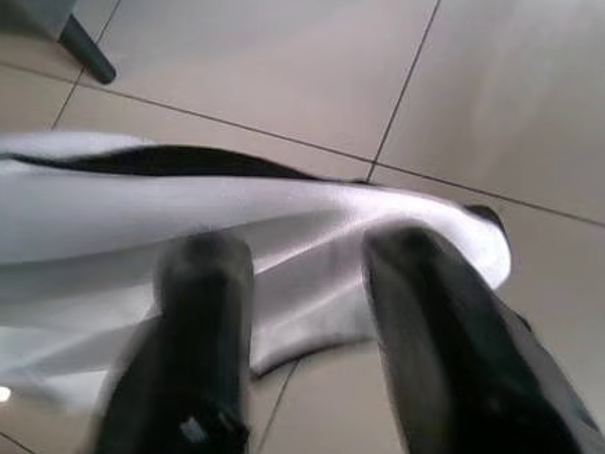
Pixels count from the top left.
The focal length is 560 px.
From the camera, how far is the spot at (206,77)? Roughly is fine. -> about 34 in
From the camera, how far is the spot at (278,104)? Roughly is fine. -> about 32 in
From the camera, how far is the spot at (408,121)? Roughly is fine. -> about 30 in
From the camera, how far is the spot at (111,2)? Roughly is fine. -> about 39 in
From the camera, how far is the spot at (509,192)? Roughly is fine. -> about 28 in
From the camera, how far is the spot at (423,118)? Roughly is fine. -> about 30 in
